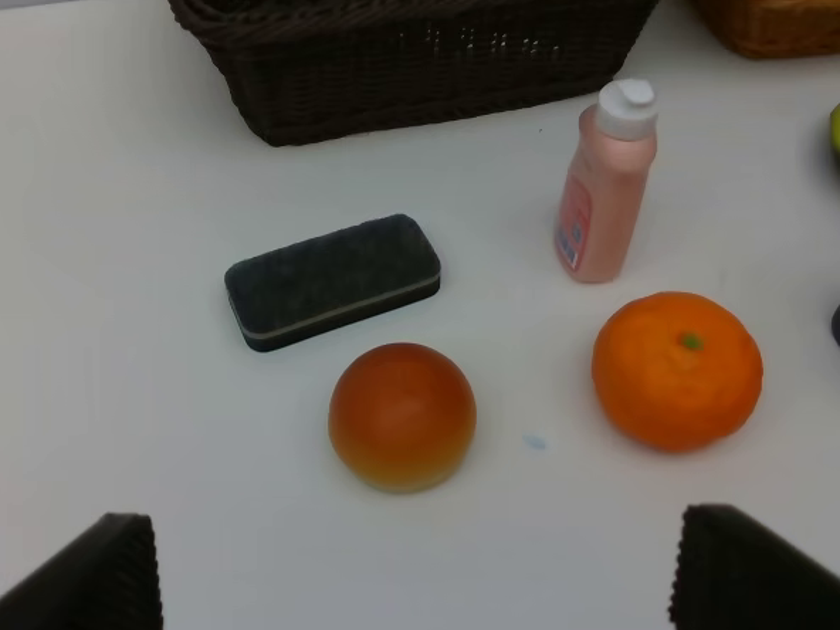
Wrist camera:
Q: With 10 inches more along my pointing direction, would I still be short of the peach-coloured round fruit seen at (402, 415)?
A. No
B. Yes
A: A
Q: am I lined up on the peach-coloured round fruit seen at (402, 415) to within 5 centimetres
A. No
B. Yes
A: A
